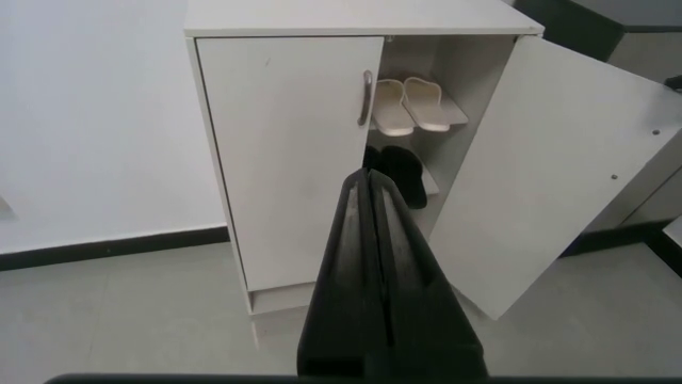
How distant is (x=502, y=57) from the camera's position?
0.568 meters

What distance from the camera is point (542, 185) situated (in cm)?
58.2

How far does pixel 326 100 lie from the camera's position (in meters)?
0.487

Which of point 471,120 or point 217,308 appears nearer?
point 471,120

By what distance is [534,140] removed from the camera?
0.561m

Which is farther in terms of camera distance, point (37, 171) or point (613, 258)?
point (613, 258)

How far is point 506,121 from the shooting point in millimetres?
583

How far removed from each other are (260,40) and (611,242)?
1336 mm

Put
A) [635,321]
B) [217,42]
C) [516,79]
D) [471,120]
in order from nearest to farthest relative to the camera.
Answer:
[217,42] < [516,79] < [471,120] < [635,321]

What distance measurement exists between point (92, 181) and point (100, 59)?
0.317m

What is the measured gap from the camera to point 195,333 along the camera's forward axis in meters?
0.883

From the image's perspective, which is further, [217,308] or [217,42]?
[217,308]

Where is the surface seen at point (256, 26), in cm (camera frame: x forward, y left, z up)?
(39.2, 9.3, 19.0)

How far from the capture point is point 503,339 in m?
0.954

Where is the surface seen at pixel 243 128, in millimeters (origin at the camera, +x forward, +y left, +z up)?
(482, 132, 92)

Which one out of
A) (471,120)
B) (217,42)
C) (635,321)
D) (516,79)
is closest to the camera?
(217,42)

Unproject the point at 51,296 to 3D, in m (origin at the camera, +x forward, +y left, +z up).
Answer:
(0.912, 0.753, -0.264)

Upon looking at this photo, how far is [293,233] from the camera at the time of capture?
685mm

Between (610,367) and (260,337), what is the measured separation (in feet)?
3.093

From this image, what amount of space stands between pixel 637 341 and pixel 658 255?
0.398 meters

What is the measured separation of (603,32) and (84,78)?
91.5 centimetres

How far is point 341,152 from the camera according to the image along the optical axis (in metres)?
0.564

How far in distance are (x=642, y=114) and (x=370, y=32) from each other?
36.4cm
